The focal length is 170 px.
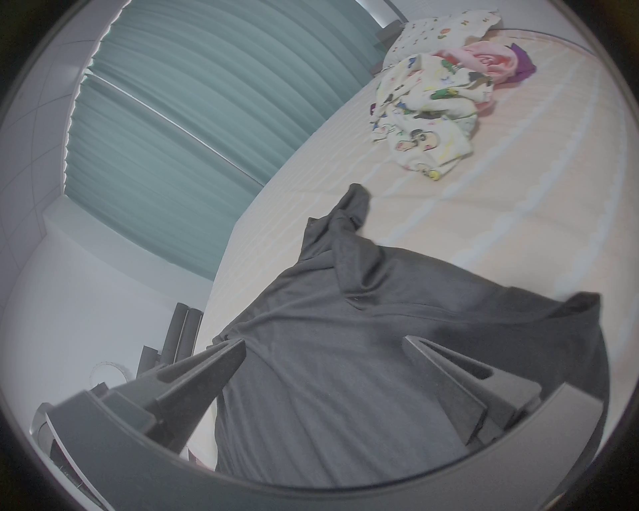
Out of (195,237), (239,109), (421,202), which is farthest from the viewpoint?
(195,237)

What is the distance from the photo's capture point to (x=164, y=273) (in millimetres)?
1766

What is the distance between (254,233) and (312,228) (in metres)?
0.457

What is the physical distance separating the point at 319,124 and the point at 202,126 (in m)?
0.958

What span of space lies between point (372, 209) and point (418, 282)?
140 millimetres

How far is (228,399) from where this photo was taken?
0.271 m

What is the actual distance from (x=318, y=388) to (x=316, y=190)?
1.389ft

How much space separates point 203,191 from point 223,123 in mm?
660

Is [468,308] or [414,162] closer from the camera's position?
[468,308]

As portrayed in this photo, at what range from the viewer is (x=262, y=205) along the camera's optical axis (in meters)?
0.860

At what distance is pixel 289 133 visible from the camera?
1.220 metres

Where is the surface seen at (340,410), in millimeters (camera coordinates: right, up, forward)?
(22, -156, 138)

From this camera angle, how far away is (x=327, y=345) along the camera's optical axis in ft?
0.633

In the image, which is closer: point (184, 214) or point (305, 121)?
point (305, 121)

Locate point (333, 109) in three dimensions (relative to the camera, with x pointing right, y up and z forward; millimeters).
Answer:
(121, 1169, 1128)

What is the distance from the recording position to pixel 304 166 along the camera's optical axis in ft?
2.134

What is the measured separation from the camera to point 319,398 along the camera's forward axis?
16.0 cm

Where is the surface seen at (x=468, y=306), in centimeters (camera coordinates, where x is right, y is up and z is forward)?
(12.1, -4.1, 11.0)

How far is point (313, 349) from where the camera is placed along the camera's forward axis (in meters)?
0.203

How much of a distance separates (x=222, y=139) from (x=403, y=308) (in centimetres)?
165.8

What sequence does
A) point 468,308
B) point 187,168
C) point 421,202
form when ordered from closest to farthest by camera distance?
point 468,308
point 421,202
point 187,168

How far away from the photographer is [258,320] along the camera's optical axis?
1.040ft

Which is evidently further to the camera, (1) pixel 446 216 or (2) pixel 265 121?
(2) pixel 265 121
